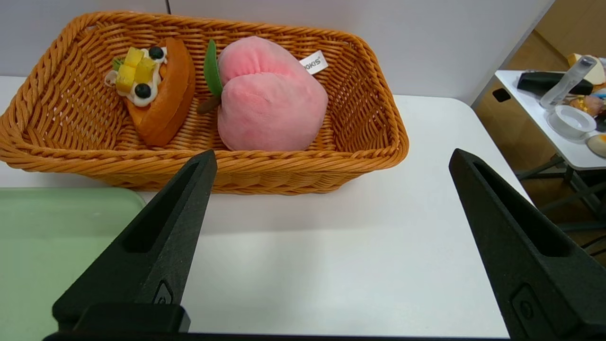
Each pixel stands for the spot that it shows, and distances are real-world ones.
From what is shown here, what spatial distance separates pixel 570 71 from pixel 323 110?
35.69 inches

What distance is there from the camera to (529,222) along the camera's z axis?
0.285 feet

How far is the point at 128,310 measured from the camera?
62 mm

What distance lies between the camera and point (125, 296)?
65 millimetres

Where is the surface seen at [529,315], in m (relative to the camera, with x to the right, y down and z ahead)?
(0.056, 0.035, 0.076)

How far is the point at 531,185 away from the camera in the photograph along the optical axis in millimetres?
1424

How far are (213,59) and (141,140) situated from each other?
11.4 centimetres

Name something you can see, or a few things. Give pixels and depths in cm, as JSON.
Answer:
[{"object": "orange-tan basket", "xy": [61, 94], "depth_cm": 24.9}]

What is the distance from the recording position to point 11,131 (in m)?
0.198

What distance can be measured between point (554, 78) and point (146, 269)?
1181mm

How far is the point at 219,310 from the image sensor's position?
0.234 metres

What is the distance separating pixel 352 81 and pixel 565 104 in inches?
34.81

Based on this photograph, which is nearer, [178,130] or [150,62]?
[150,62]

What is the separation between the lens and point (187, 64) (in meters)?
0.299

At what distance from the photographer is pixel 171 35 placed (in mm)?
317

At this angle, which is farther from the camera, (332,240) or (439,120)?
(439,120)

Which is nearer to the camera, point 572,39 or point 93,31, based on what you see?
point 93,31

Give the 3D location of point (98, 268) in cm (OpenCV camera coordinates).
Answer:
(-4.8, 2.2, 7.1)
